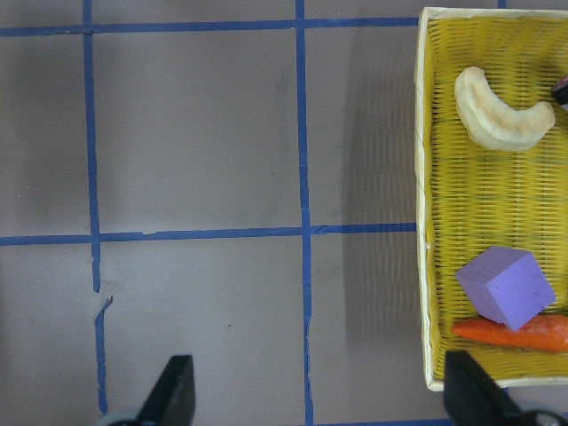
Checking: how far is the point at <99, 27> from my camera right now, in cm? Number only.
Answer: 47.0
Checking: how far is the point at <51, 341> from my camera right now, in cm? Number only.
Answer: 48.2
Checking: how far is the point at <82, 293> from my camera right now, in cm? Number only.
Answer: 48.0
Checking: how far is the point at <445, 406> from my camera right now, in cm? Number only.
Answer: 14.6
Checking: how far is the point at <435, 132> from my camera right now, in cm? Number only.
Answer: 47.6
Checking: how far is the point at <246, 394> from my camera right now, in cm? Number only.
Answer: 48.8
